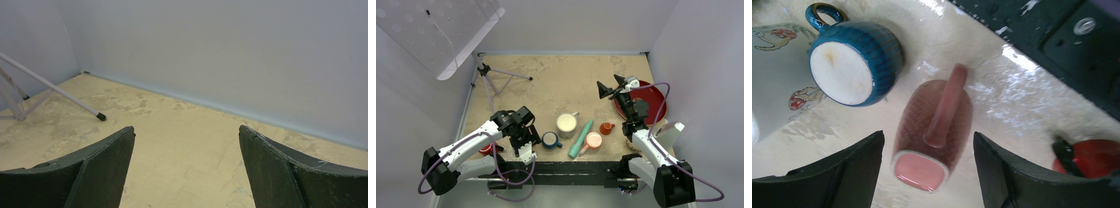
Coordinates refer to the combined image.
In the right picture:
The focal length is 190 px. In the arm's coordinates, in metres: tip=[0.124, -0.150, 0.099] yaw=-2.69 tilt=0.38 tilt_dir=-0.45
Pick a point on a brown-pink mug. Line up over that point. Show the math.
Brown-pink mug: pixel (934, 117)
Going straight down, the gripper lands at: (928, 136)
Offset right in the image ≈ 0.002 m
Offset up in the image ≈ 0.010 m
Image right, in the arm's axes = (cos(yaw), sin(yaw)) = (cos(-2.69), sin(-2.69)) = (-0.900, -0.436)
Image up, in the arm's axes = (-sin(yaw), cos(yaw)) = (0.436, -0.900)
Move = offset right · image right + offset up · image up = 0.002 · (-0.900, -0.436) + 0.010 · (0.436, -0.900) = (0.003, -0.010) m
Target = tip + move = (0.124, -0.150) + (0.003, -0.010) = (0.127, -0.160) m
Distance to move = √(0.003² + (-0.010)²) = 0.010 m
Lined up to begin with (within 0.02 m)? 0.010 < 0.02, so yes
